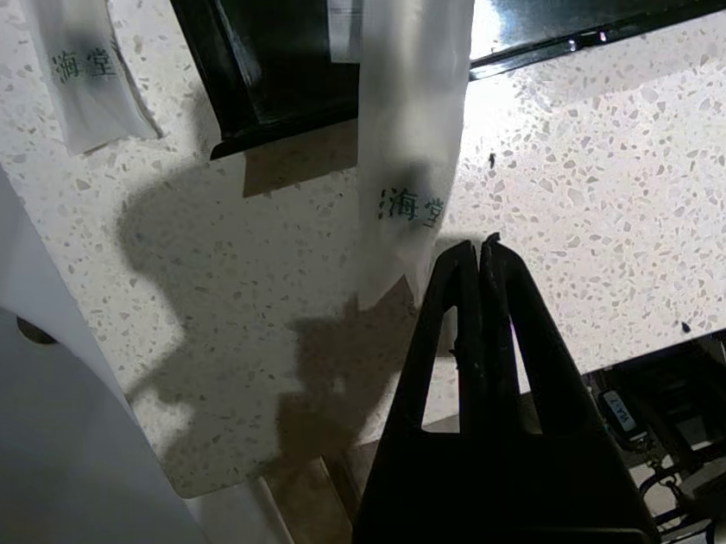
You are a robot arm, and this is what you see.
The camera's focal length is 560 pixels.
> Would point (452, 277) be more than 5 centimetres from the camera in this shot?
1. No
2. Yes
2
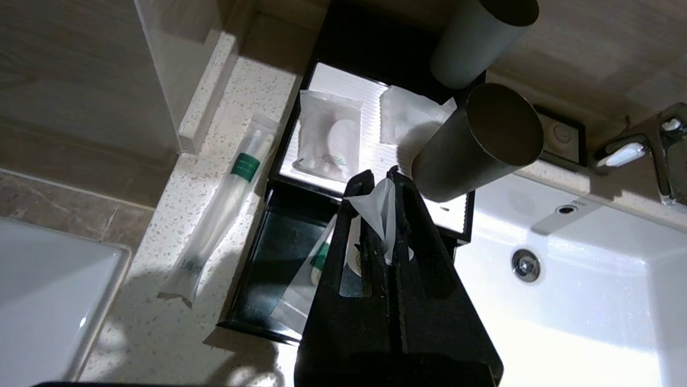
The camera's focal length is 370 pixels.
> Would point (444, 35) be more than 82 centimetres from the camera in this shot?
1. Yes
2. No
2
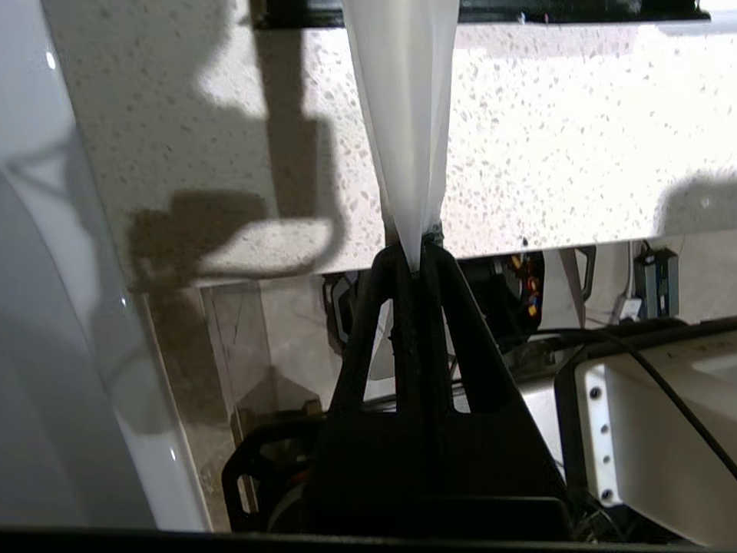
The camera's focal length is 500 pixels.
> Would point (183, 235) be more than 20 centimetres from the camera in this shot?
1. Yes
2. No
1
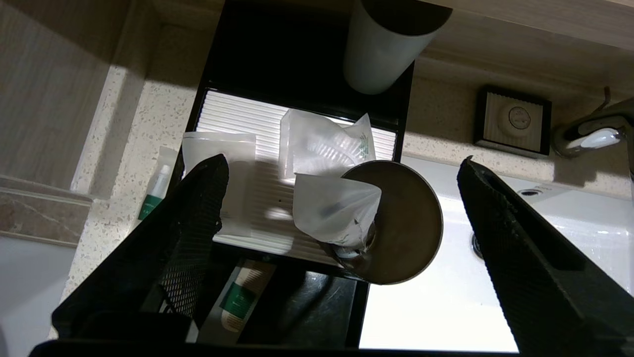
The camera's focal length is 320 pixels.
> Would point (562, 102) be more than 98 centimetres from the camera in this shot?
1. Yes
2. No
2
